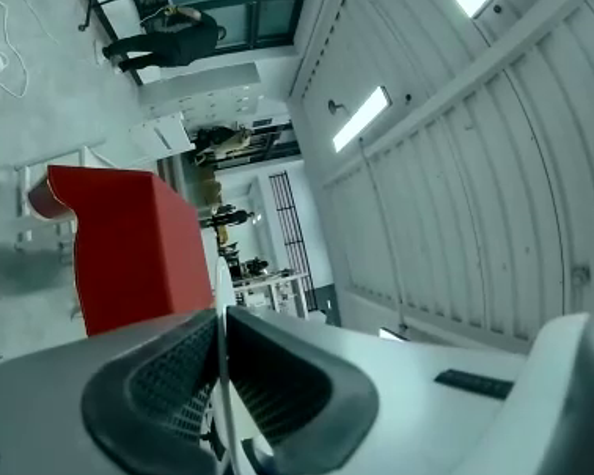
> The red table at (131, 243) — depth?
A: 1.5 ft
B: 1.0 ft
A: 1.5 ft
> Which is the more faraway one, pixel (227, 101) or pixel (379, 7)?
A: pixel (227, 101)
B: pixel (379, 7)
A: pixel (227, 101)
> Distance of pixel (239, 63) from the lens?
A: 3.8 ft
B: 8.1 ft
B: 8.1 ft
